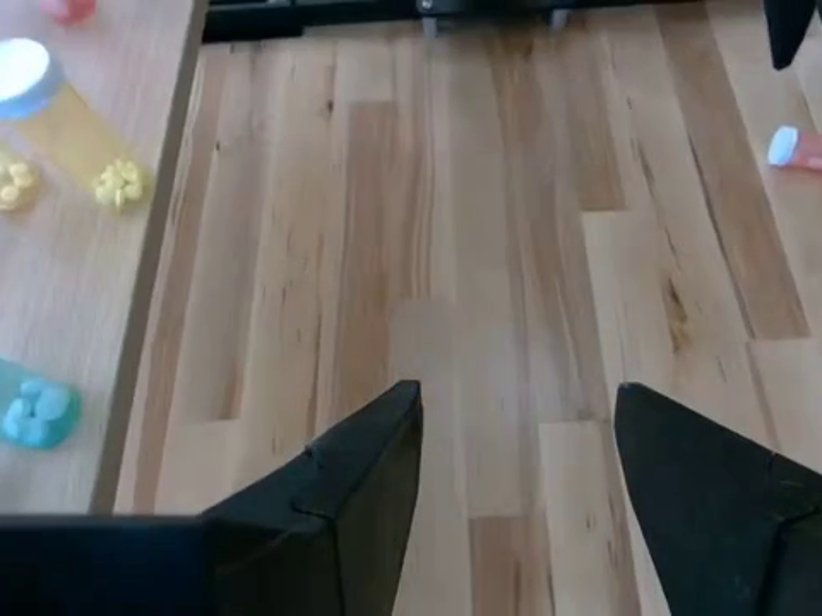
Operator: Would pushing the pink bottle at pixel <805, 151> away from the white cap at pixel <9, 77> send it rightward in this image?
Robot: Yes.
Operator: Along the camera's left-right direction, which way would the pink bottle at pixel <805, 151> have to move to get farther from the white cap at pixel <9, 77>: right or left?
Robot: Right.
